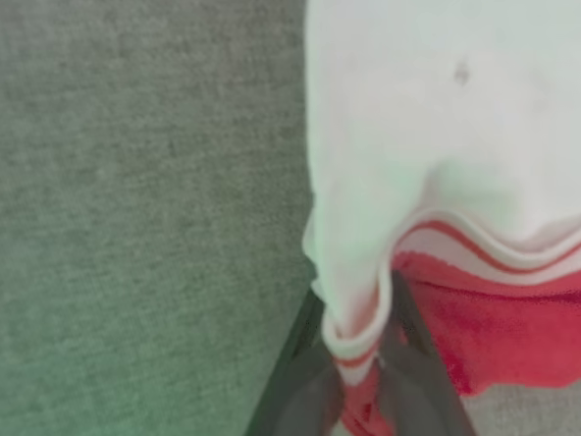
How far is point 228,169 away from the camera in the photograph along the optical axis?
0.08 m

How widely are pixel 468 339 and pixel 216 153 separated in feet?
0.19

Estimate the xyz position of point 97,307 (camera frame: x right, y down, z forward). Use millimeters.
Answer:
(-32, 15, 86)

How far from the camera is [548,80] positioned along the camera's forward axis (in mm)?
77

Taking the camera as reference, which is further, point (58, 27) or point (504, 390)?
point (504, 390)

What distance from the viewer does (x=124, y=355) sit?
0.09m

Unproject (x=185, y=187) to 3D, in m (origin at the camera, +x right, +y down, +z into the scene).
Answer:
(-0.017, -0.005, 0.081)

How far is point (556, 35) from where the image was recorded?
75 millimetres

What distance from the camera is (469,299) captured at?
0.09 metres

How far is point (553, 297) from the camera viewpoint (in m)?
0.09

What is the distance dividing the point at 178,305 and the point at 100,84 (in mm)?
38

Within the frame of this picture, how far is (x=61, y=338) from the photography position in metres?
0.09

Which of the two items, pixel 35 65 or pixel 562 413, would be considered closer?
pixel 35 65

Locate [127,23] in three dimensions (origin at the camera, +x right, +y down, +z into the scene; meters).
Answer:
(-0.024, -0.029, 0.075)

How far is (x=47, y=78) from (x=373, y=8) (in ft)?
0.17

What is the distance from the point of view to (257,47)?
0.08m

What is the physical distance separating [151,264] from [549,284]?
0.07 meters

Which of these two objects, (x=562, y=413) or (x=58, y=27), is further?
(x=562, y=413)

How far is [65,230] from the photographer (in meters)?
0.08

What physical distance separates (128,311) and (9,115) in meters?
0.04
